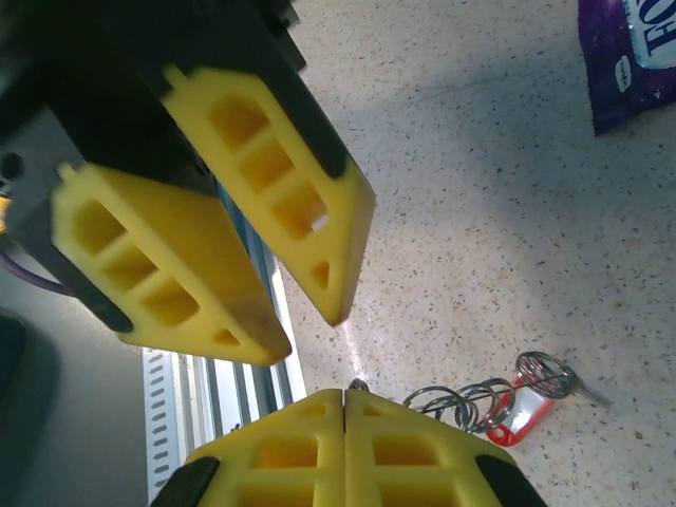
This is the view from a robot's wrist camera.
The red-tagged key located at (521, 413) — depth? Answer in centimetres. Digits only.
24
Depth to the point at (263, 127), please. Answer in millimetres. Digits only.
92
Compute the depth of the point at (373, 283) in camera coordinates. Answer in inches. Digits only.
12
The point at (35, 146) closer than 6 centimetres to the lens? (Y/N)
N
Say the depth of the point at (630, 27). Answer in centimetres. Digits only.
25
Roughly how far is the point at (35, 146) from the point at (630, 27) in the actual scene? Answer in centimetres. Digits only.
32
